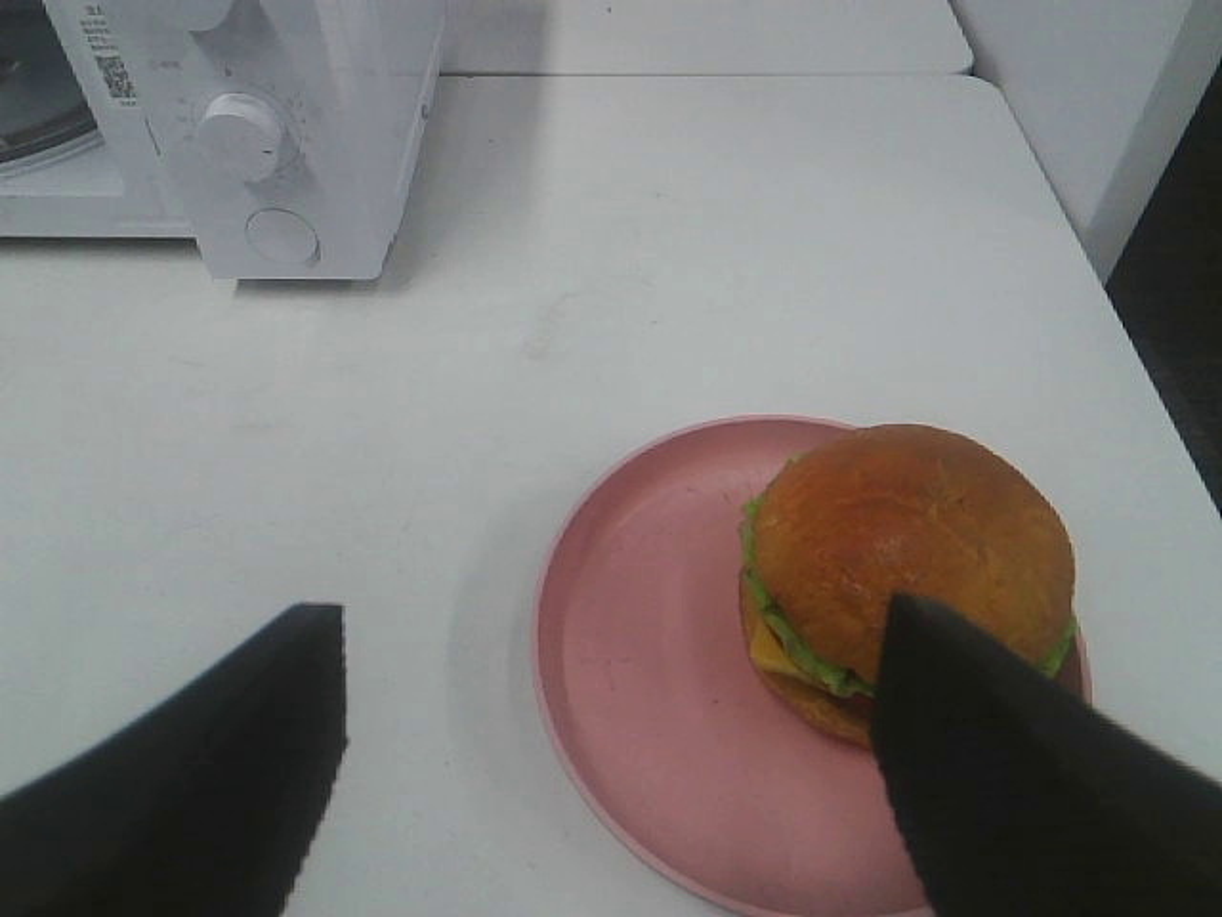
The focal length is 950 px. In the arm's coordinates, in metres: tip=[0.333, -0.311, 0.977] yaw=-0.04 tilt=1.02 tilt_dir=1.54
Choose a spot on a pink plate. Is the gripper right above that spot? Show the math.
Pink plate: at (659, 660)
Spot straight below the gripper: below the picture
Gap right in the picture ≈ 0.022 m
Gap up in the picture ≈ 0.107 m
Picture right, in the arm's axes = (cos(yaw), sin(yaw)) = (cos(-0.04), sin(-0.04)) = (0.999, -0.040)
Picture up, in the arm's axes = (-sin(yaw), cos(yaw)) = (0.040, 0.999)
Move = gap right · picture right + gap up · picture up = 0.022 · (0.999, -0.040) + 0.107 · (0.040, 0.999) = (0.026, 0.106) m
Goal = tip + move = (0.333, -0.311) + (0.026, 0.106) = (0.359, -0.205) m
Length of the move = √(0.026² + 0.106²) = 0.109 m
Lined up (within 0.02 m)? 0.109 ≥ 0.02, so no
